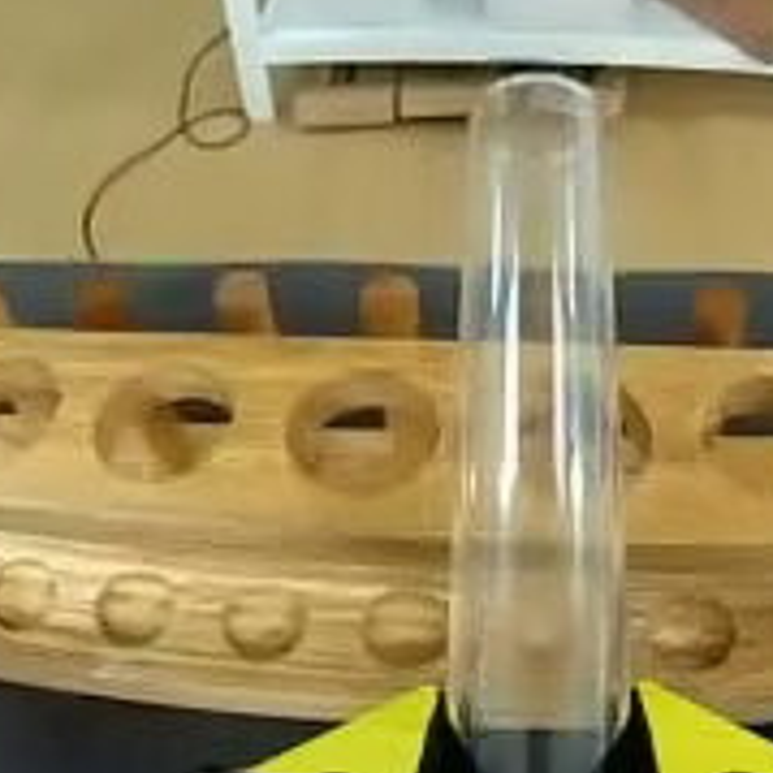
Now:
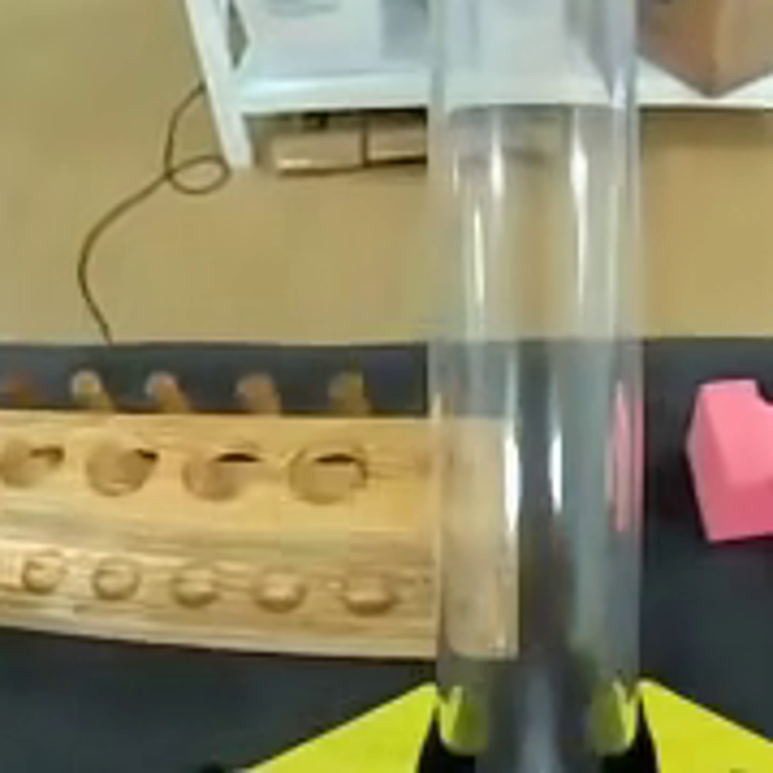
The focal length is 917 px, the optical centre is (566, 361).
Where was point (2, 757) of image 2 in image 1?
out of view
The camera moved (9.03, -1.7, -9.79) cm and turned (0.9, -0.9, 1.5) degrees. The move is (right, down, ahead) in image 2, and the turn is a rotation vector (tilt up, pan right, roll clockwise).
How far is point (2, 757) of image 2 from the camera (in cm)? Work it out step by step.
In image 1: out of view, so can't triangulate
Depth by eye ≈ 24.6 cm
